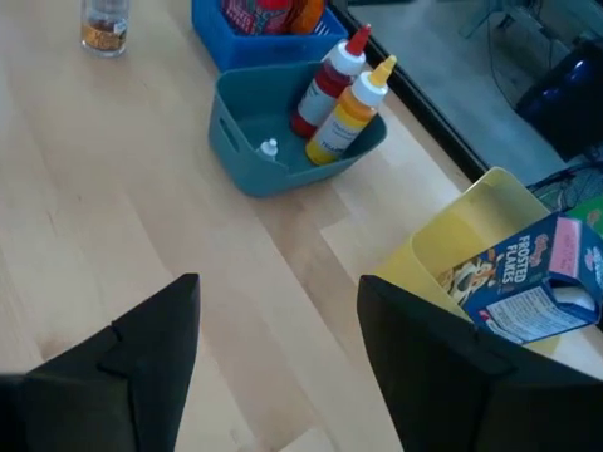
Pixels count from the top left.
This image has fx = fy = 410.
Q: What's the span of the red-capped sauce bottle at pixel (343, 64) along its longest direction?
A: About 116 millimeters.
